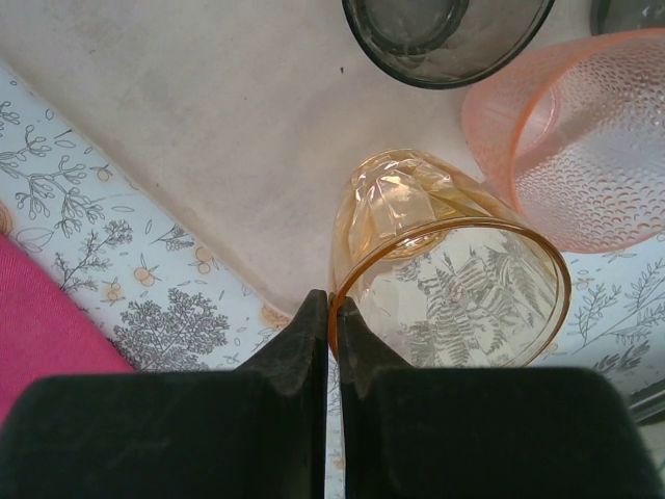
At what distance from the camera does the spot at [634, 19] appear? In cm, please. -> Estimated at 20.4 centimeters.
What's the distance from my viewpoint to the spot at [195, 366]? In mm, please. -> 316 millimeters from the camera.
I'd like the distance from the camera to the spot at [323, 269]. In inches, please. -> Approximately 10.8 inches.
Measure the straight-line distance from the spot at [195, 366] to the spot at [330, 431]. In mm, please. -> About 225 millimeters.
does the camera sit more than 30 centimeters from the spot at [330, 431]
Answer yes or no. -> no
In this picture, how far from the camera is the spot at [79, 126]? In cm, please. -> It's roughly 23.1 centimeters from the lens.
